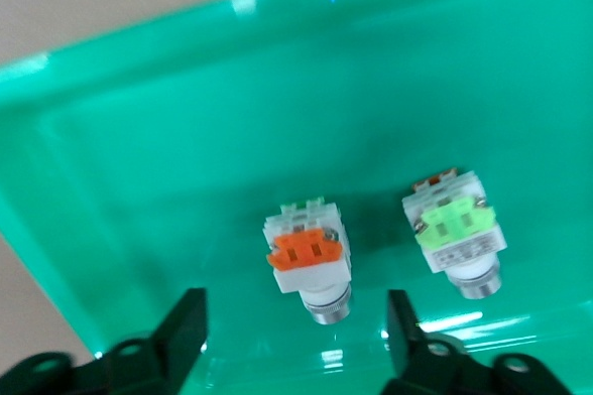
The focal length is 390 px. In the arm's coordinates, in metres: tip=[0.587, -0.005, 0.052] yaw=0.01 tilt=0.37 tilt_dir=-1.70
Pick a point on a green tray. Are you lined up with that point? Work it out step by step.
Green tray: pixel (476, 46)
Where the gripper would land: (303, 262)
Gap right in the image ≈ 0.077 m
Gap up in the image ≈ 0.095 m
Image right, in the arm's axes = (cos(yaw), sin(yaw)) = (cos(0.01), sin(0.01)) = (1.000, 0.010)
Image up, in the arm's axes = (-sin(yaw), cos(yaw)) = (-0.010, 1.000)
Move = gap right * image right + gap up * image up = 0.077 * (1.000, 0.010) + 0.095 * (-0.010, 1.000) = (0.076, 0.096) m
Target = tip + move = (0.587, -0.005) + (0.076, 0.096) = (0.663, 0.091) m
Distance to move = sqrt(0.076^2 + 0.096^2) = 0.122 m
Lined up (within 0.02 m)? 0.122 >= 0.02, so no
